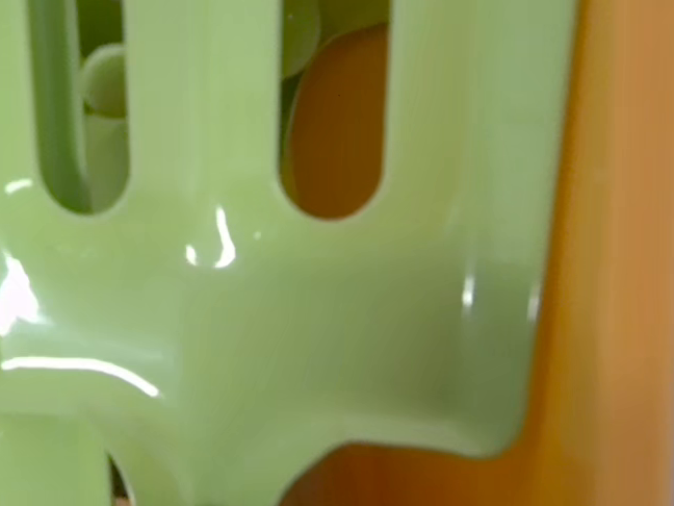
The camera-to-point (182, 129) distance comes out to 2.8 in.
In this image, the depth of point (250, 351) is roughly 2.8 in.
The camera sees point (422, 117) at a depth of 2.8 in.
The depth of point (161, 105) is 2.7 in.
